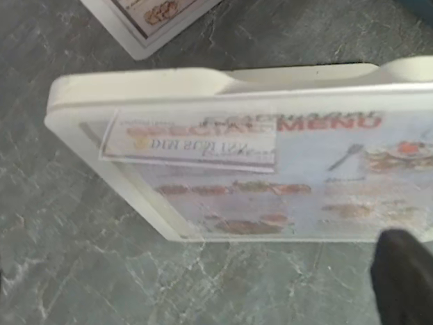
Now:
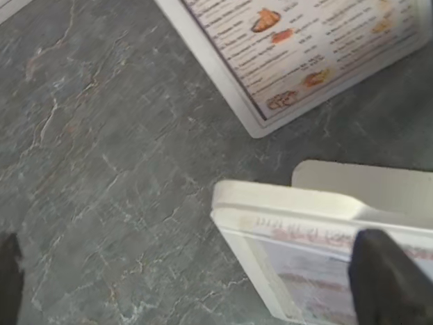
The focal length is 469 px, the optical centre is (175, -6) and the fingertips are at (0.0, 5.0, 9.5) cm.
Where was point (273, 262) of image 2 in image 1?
[146, 178]
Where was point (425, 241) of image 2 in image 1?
[301, 104]
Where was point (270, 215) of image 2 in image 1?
[118, 108]
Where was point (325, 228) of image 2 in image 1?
[186, 112]
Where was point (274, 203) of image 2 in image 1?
[122, 93]
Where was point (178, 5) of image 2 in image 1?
out of view
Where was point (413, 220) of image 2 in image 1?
[289, 84]
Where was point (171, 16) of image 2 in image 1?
out of view
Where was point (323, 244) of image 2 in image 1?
[189, 137]
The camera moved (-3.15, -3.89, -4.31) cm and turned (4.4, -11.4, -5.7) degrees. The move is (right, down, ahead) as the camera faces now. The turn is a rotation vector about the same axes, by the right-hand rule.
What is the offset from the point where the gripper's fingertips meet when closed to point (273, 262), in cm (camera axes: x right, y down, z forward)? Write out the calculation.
Match in image 1: (146, 178)
Lens distortion: small
Without the rotation = (146, 178) rotated by (-4.4, 11.4, 5.7) degrees = (219, 222)
Parallax in x = 219 - 273 = -54 px
Pixels from centre = 219 - 175 = 44 px
Depth = (focal length * move right - pixels from centre * move ahead) / parallax = (469 * (-3.15) - 44 * (-4.31)) / (-54) = (-1477.35 - (-189.64)) / (-54) = -1287.71 / (-54) = 23.8 cm
Right of the camera ~ 5.0 cm
Down from the camera ~ 12.7 cm
Offset = (right, down, depth) - fingertips = (5.0, 12.7, 23.8) - (0.0, 5.0, 9.5) = (5.0, 7.7, 14.3) cm
Between the fingers? no
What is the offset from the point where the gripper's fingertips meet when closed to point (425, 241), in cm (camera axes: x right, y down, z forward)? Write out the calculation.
Match in image 1: (301, 104)
Lens distortion: small, but non-square pixels can throw off triangulation
Depth ~ 16.9 cm
Right of the camera ~ 9.0 cm
Down from the camera ~ 8.3 cm
Offset = (right, down, depth) - fingertips = (9.0, 8.3, 16.9) - (0.0, 5.0, 9.5) = (9.0, 3.3, 7.4) cm
Between the fingers? no
